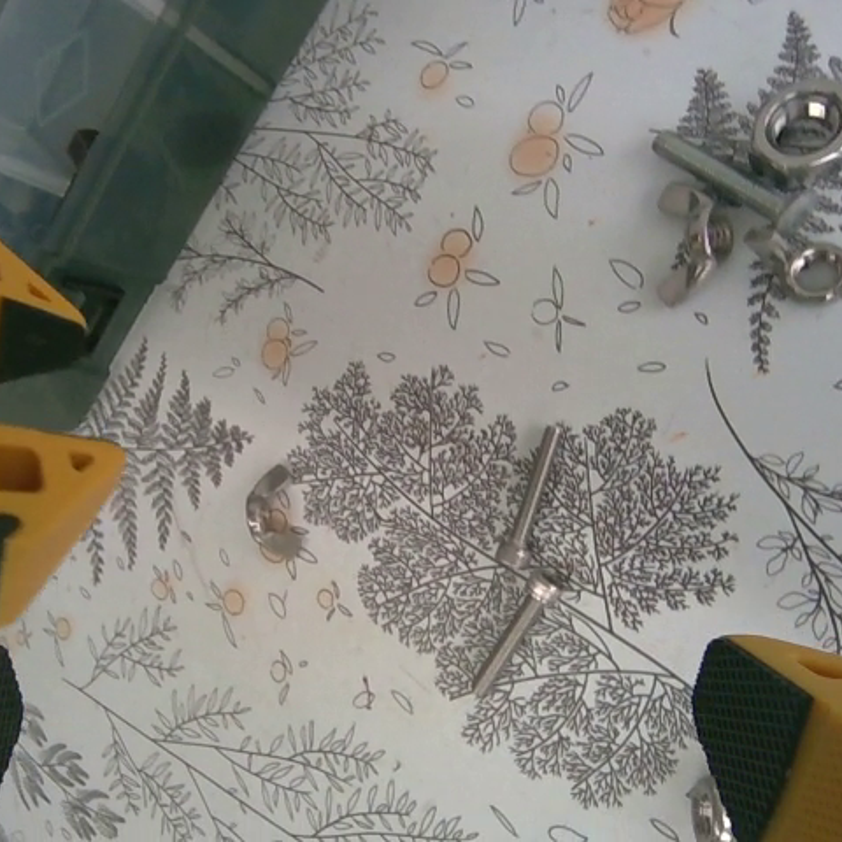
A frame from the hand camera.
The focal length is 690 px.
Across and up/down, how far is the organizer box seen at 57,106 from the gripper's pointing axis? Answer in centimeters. 10.6 centimeters to the left; 6.4 centimeters up
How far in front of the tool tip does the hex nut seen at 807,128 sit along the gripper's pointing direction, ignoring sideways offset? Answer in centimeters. 8.6 centimeters
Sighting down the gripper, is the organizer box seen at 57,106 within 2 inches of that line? no
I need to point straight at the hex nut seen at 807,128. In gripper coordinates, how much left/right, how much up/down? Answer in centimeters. 9.4 centimeters to the right; 6.3 centimeters up
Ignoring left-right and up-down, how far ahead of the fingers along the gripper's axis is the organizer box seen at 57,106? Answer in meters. 0.199 meters
